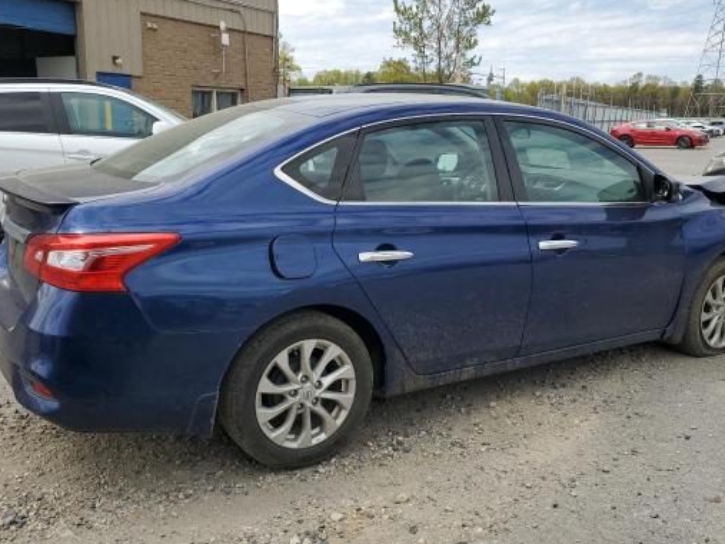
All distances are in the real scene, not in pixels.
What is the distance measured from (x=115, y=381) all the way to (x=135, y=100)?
5.66m

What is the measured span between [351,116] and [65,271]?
141cm

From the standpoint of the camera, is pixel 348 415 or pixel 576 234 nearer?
pixel 348 415

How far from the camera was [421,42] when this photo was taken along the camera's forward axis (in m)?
34.5

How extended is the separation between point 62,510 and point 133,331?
0.83 meters

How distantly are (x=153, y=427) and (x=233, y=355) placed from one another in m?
0.41

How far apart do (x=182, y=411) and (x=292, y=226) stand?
85 centimetres

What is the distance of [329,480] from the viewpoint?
10.7 feet

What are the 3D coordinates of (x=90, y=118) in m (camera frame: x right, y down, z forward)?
(-2.71, -1.53, 7.64)

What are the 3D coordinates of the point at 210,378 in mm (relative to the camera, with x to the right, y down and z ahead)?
(-590, 415, 2953)

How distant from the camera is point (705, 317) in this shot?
472cm

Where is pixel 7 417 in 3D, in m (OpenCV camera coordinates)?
(-1.76, 0.72, 3.78)

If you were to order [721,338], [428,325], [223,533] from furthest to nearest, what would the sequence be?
1. [721,338]
2. [428,325]
3. [223,533]

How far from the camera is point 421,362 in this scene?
11.6 feet

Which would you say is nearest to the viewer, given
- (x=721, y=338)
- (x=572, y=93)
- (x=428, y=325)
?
(x=428, y=325)

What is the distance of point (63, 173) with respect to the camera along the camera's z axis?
356 centimetres

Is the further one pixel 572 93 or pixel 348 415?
pixel 572 93

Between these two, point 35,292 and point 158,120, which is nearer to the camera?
point 35,292

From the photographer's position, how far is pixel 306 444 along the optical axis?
3256 millimetres

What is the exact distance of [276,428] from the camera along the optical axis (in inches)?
125

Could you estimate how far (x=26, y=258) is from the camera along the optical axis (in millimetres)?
2981

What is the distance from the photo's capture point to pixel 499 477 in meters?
3.29

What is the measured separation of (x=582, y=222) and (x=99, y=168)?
2442mm
